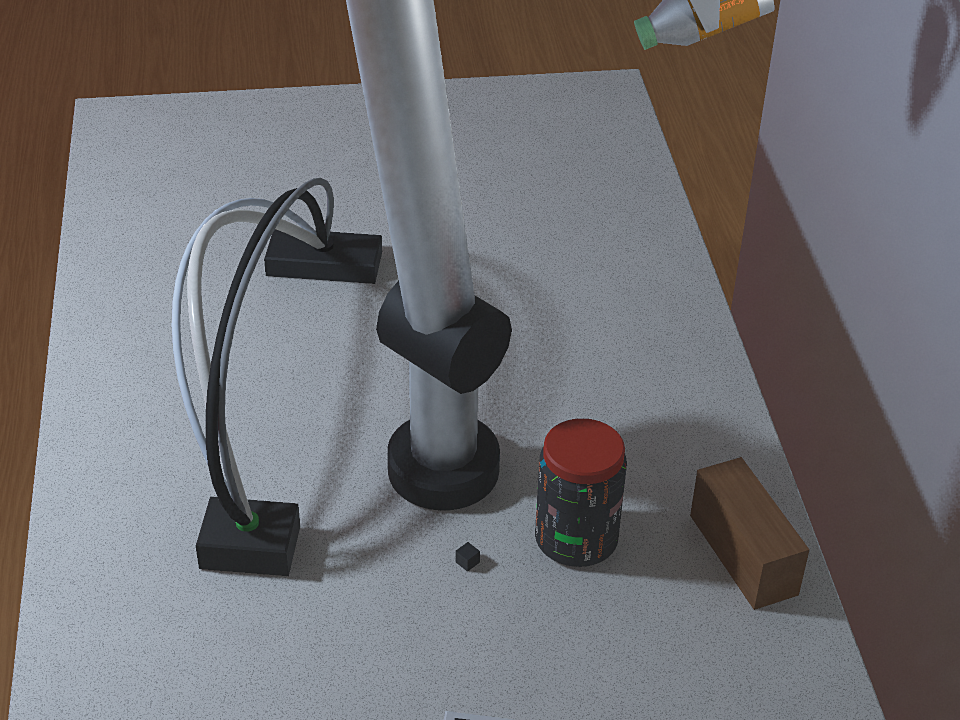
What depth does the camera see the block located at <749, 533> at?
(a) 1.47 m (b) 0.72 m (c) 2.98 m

(a)

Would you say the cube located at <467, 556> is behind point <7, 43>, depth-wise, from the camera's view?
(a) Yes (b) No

(b)

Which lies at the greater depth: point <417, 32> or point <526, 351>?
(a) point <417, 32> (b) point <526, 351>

(b)

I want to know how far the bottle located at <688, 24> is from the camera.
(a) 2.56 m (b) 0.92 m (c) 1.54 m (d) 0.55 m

(c)

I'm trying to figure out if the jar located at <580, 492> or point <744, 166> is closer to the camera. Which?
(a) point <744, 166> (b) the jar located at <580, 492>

(b)

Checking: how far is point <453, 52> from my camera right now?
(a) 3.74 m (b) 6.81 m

(a)

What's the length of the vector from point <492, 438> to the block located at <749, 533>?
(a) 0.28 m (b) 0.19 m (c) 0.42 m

(a)

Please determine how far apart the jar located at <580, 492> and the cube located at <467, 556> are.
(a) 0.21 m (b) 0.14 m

(b)

